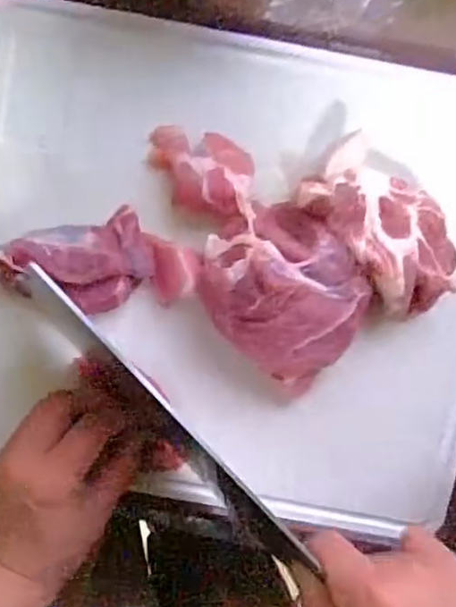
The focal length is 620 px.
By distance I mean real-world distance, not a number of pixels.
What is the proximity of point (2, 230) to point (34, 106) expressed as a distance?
76mm

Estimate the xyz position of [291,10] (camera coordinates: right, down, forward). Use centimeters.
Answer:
(3.5, -17.4, 43.1)

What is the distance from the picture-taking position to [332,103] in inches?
16.43

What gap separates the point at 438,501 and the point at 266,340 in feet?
0.540

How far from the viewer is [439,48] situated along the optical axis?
17.27 inches

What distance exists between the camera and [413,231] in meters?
0.383

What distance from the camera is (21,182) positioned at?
0.391 metres

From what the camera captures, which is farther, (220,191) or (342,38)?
(342,38)

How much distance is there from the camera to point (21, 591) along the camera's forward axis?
303mm

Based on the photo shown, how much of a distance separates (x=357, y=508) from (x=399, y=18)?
307 mm

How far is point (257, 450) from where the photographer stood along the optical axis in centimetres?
40.2

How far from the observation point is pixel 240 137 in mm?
409

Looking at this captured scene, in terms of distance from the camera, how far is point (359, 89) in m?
0.423

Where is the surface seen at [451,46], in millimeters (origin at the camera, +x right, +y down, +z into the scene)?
(132, -151, 439)

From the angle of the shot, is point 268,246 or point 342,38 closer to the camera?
point 268,246

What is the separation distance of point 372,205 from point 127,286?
0.146 m

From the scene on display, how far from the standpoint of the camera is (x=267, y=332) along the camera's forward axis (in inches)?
14.40

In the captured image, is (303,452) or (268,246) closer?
(268,246)

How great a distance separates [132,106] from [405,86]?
0.545 feet

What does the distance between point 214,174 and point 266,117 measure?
0.173ft

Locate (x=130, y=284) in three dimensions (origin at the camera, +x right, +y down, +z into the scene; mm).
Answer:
(-60, -10, 384)
